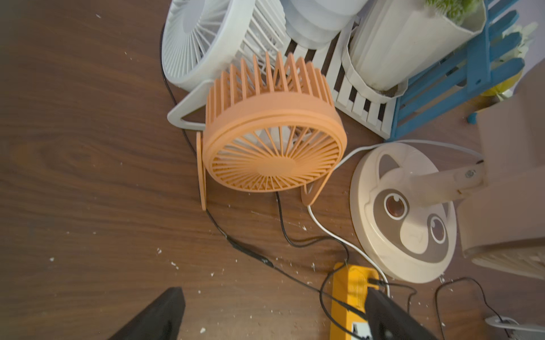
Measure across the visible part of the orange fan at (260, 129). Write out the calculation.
True span ≈ 11.0 cm
Edges: (201, 132), (342, 126)
Span in pixels = √((342 - 201)² + (132 - 126)²) = 141 px
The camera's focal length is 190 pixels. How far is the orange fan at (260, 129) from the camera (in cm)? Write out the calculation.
Distance = focal length × true span / span in pixels = 190 × 11.0 / 141 = 14.8 cm
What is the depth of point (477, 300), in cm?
33.4
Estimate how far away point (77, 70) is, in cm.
22.8
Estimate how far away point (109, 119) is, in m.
0.23
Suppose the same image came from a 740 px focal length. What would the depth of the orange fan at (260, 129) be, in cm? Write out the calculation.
Distance = focal length × true span / span in pixels = 740 × 11.0 / 141 = 57.7 cm
